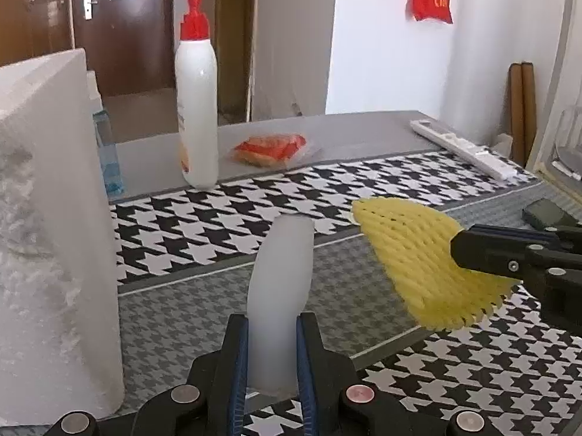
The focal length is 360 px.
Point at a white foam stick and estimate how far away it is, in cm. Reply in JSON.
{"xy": [279, 287], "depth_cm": 12.7}
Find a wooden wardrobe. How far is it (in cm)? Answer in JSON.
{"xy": [7, 10], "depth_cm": 97.1}
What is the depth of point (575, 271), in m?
0.09
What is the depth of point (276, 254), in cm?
13.5
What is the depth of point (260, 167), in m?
0.40
